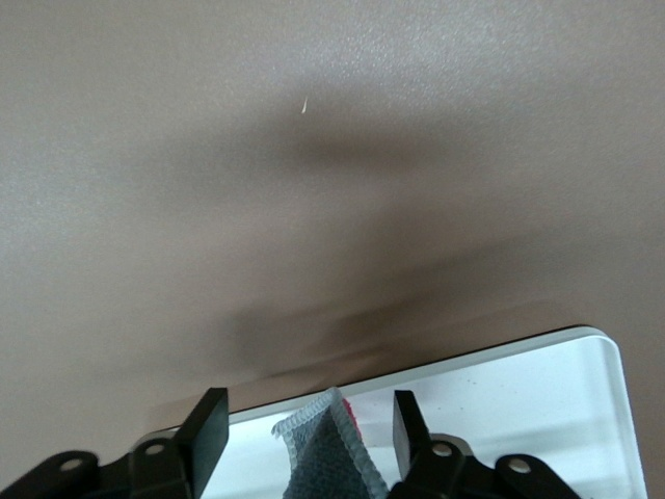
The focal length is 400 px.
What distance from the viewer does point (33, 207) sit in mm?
176

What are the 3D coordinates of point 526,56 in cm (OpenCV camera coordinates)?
(6.6, -6.8, 13.8)

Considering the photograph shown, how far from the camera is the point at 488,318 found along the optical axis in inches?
6.81

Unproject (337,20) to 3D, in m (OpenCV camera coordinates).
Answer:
(0.000, -0.082, 0.140)

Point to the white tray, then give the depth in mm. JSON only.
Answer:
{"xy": [540, 389], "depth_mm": 176}

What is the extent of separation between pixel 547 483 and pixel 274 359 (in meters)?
0.124

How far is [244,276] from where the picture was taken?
177mm

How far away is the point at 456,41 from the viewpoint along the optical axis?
0.139 m

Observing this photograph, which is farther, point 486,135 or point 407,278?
point 407,278

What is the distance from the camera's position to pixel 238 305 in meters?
0.183

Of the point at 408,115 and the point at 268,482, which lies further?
the point at 268,482

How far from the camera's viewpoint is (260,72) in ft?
0.488

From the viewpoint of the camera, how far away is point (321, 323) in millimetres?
181

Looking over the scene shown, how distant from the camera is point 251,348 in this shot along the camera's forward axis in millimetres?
190

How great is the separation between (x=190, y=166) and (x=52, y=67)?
6.4cm

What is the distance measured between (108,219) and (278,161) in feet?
0.267

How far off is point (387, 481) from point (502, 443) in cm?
6.1

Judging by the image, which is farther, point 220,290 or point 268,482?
point 268,482

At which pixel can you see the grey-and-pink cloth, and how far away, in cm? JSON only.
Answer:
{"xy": [326, 457], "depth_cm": 14.5}
